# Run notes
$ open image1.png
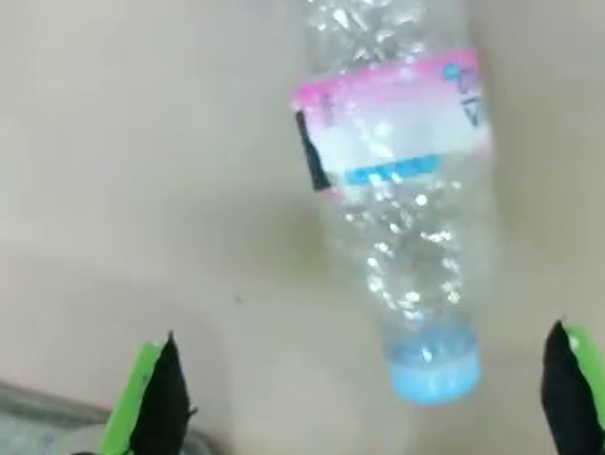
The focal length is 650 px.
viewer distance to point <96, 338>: 264 millimeters
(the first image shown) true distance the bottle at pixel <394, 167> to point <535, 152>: 74 millimeters
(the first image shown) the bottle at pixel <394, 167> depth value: 181 millimeters
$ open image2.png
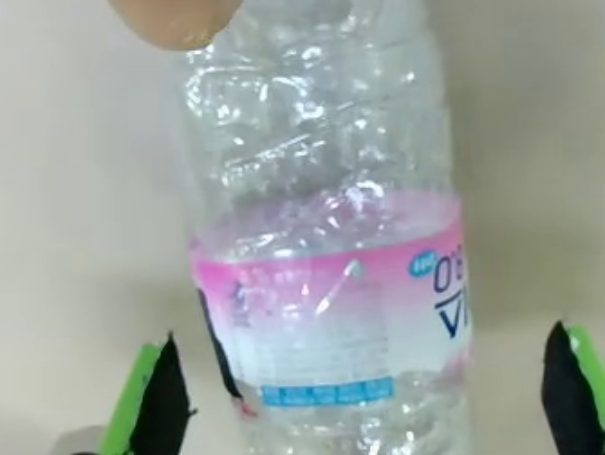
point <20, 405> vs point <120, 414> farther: Point <20, 405>
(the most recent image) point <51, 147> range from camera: 162 millimeters
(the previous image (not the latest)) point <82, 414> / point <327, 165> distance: 168 millimeters
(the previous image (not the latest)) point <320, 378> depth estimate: 259 millimeters
